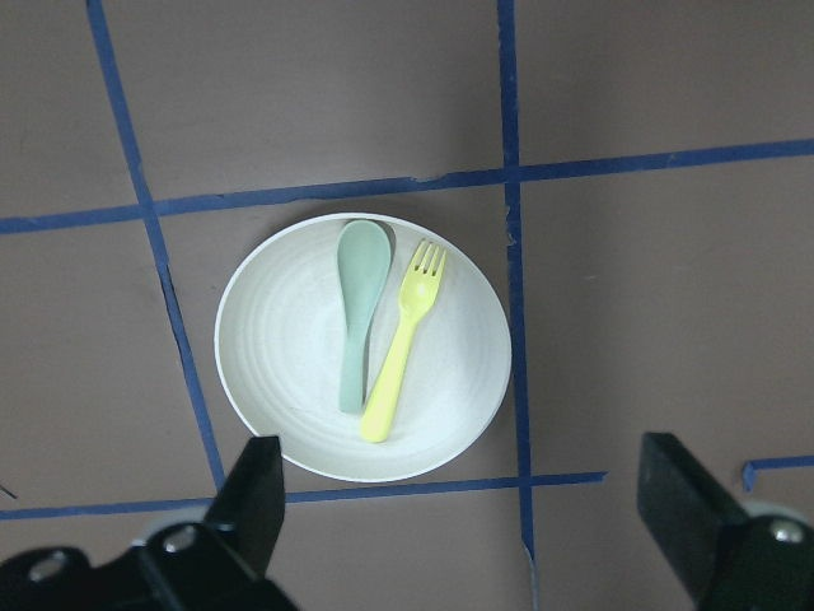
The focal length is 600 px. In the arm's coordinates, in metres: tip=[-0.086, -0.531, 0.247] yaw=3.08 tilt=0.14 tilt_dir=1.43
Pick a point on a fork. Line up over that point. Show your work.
Fork: at (422, 276)
Where the gripper would land: (446, 244)
Offset right in the image ≈ -0.015 m
Offset up in the image ≈ -0.025 m
Image right, in the arm's axes = (cos(yaw), sin(yaw)) = (cos(3.08), sin(3.08)) = (-0.998, 0.062)
Image up, in the arm's axes = (-sin(yaw), cos(yaw)) = (-0.062, -0.998)
Move = offset right × image right + offset up × image up = -0.015 × (-0.998, 0.062) + (-0.025) × (-0.062, -0.998) = (0.017, 0.024) m
Target = tip + move = (-0.086, -0.531) + (0.017, 0.024) = (-0.069, -0.507) m
Distance to move = √(0.017² + 0.024²) = 0.029 m
Lined up to begin with (within 0.02 m)? 0.029 ≥ 0.02, so no
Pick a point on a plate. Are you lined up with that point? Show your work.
Plate: at (281, 315)
Where the gripper would land: (446, 244)
Offset right in the image ≈ -0.113 m
Offset up in the image ≈ -0.054 m
Image right, in the arm's axes = (cos(yaw), sin(yaw)) = (cos(3.08), sin(3.08)) = (-0.998, 0.062)
Image up, in the arm's axes = (-sin(yaw), cos(yaw)) = (-0.062, -0.998)
Move = offset right × image right + offset up × image up = -0.113 × (-0.998, 0.062) + (-0.054) × (-0.062, -0.998) = (0.116, 0.047) m
Target = tip + move = (-0.086, -0.531) + (0.116, 0.047) = (0.030, -0.484) m
Distance to move = √(0.116² + 0.047²) = 0.125 m
Lined up (within 0.02 m)? 0.125 ≥ 0.02, so no
